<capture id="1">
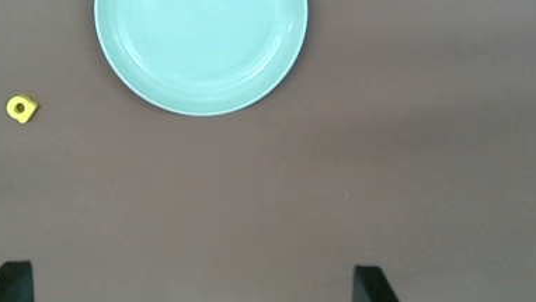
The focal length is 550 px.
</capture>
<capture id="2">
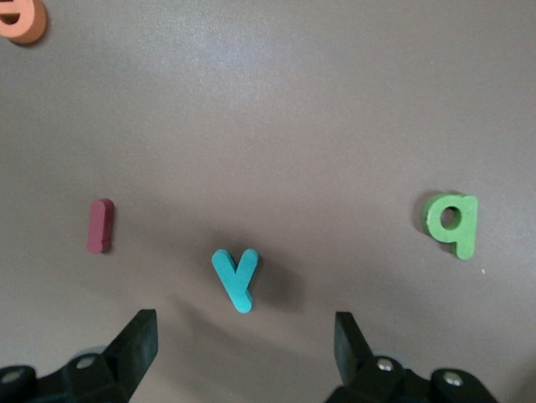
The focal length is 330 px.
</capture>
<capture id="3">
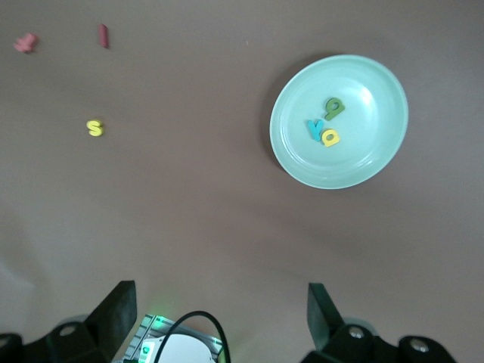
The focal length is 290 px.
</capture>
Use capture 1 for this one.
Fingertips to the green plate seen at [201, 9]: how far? 38.3 cm
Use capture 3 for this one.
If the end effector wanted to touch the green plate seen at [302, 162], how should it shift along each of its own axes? right: 10.8 cm; up: 5.7 cm; forward: 31.4 cm
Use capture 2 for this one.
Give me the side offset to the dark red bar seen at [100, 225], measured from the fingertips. left: 7.6 cm
